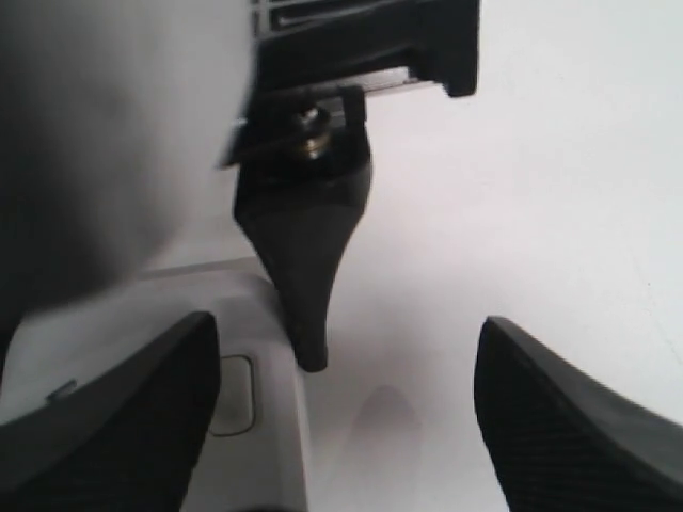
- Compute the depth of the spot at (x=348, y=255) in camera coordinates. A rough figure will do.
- About 159mm
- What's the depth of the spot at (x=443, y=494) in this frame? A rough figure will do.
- About 135mm
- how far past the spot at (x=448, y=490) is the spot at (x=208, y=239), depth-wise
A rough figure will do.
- About 24mm
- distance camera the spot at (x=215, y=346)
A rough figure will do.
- About 105mm
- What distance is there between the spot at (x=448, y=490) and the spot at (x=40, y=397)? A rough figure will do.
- About 100mm
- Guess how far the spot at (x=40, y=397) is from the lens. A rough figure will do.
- About 119mm
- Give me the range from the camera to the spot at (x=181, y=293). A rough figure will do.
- About 129mm
